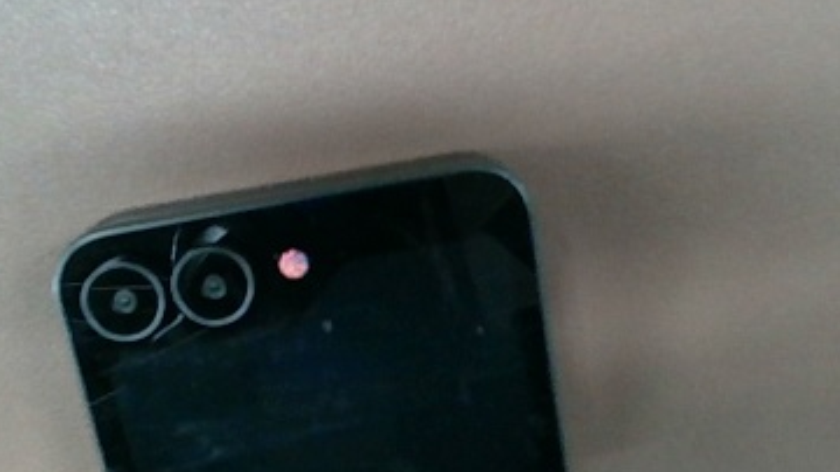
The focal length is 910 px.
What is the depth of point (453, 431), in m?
0.140
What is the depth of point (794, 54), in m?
0.148
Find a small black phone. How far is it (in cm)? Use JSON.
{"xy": [313, 361], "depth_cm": 13.5}
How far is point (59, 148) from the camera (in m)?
0.142
